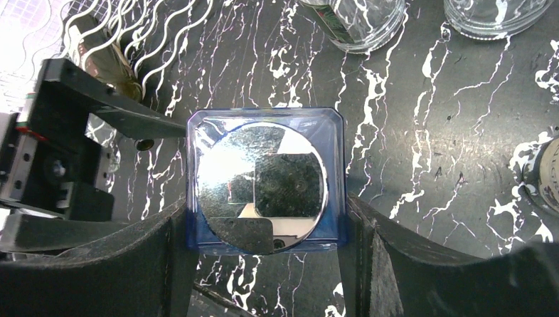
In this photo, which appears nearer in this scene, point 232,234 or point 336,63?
point 232,234

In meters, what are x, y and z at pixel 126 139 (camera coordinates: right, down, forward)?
(-0.272, -0.033, 0.553)

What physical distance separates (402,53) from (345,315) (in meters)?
0.299

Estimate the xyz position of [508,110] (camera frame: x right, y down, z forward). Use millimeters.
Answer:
(217, -46, 284)

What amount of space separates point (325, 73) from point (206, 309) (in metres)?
0.361

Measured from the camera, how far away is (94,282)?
59 mm

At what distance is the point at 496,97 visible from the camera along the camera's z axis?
28.9 cm

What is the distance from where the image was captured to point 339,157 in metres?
0.120

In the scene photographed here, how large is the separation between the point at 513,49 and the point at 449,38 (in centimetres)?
5.9

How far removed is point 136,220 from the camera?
1.715 feet

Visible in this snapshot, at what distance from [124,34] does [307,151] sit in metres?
0.603

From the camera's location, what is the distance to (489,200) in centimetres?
28.5

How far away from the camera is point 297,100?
39.3 cm

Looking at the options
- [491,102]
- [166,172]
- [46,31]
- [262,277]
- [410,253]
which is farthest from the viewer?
[46,31]

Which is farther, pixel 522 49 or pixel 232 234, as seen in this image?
pixel 522 49

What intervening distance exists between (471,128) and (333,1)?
181 millimetres

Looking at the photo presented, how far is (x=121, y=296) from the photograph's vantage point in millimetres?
69

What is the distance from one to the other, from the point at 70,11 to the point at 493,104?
818 mm

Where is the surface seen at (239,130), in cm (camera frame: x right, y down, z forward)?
(-1.5, -1.0, 11.5)

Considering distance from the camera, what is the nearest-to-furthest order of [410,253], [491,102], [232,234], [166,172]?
[410,253] → [232,234] → [491,102] → [166,172]

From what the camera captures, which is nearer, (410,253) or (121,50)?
(410,253)

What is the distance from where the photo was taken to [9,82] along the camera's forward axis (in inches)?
23.93

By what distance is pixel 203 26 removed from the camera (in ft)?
1.590
